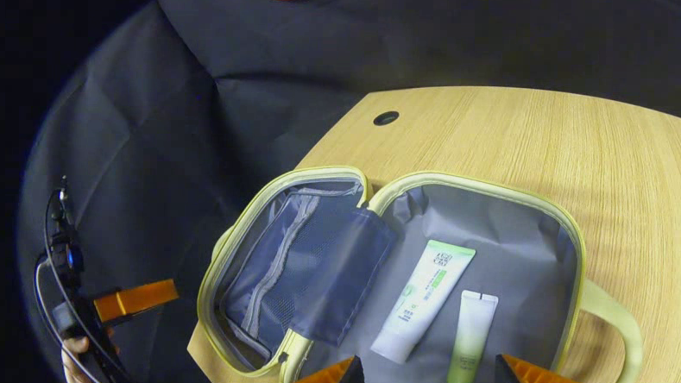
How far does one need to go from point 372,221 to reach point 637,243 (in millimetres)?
290

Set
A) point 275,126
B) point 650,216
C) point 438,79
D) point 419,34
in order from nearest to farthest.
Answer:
point 650,216, point 419,34, point 438,79, point 275,126

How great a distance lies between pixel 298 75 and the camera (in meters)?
0.64

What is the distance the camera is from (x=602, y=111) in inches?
11.72

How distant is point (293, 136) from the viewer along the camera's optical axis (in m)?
0.81

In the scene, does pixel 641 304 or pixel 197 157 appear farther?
pixel 197 157

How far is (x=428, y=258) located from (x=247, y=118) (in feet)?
2.35

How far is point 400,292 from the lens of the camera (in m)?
0.25

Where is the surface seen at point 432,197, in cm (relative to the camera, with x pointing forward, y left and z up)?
(27.9, -9.6, -0.5)

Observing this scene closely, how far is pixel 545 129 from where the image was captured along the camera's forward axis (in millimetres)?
334

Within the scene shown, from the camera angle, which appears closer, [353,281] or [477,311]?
[477,311]

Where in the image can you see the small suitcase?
(524, 211)

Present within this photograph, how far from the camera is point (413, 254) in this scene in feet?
0.91

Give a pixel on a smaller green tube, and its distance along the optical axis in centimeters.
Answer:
(471,345), 17.7 centimeters

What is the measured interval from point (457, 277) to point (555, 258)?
9.7cm

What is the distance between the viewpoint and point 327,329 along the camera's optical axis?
21.7 centimetres

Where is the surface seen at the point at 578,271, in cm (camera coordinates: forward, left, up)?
(13.6, -16.7, -5.8)

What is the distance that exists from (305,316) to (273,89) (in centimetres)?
65.2

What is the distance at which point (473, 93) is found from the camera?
1.602ft
